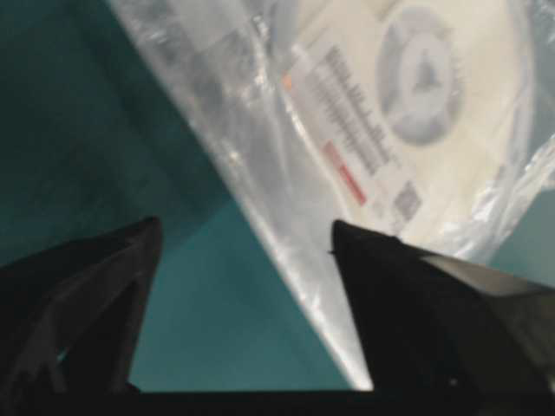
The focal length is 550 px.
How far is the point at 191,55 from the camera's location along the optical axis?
0.531 feet

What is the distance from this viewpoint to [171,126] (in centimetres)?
16.1

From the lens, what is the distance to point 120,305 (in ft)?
0.441

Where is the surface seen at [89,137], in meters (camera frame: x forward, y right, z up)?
(0.147, -0.047, 0.018)

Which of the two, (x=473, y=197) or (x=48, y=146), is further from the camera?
(x=473, y=197)

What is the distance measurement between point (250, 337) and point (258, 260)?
26 mm

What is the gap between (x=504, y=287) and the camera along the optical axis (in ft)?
0.299

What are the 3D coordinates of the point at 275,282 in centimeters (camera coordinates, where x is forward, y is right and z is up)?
(18.9, 0.3, -2.7)

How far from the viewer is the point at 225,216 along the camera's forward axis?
17.5 centimetres

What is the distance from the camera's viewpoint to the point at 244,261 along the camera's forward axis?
181 mm

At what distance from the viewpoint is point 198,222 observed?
0.169m

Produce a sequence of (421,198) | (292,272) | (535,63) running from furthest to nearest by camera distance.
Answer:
(535,63) → (421,198) → (292,272)

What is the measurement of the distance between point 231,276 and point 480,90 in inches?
5.87

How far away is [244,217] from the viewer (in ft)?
0.589

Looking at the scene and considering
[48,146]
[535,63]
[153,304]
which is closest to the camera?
[48,146]

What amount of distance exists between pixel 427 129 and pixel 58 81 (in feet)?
0.487

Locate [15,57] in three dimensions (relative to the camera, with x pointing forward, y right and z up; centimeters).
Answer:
(13.5, -6.2, 3.6)

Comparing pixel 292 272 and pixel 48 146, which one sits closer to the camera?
pixel 48 146

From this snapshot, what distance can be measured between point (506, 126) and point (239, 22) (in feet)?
0.509

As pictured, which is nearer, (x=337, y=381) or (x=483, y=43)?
(x=337, y=381)

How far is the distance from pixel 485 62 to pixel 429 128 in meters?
0.049

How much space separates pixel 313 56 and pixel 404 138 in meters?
0.056

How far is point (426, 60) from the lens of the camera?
0.225 metres
